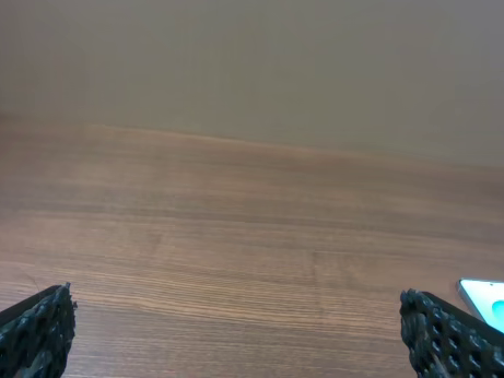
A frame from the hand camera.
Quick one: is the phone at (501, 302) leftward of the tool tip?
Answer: no
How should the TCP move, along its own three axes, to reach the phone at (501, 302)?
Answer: right: 24.9 centimetres, then down: 18.3 centimetres, then forward: 18.5 centimetres
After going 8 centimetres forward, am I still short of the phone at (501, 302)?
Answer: yes
